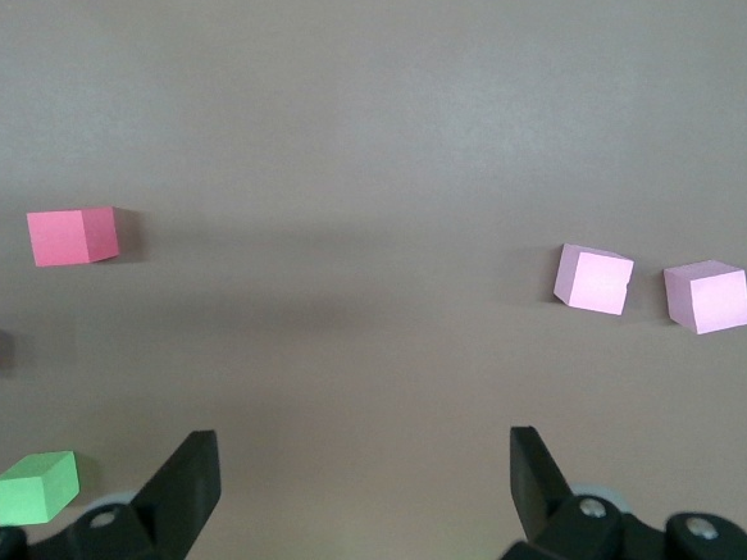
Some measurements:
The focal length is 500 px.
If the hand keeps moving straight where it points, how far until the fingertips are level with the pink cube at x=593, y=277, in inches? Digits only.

14.6

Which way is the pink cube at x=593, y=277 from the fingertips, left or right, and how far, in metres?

right 0.225

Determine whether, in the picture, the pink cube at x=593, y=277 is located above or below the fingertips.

above

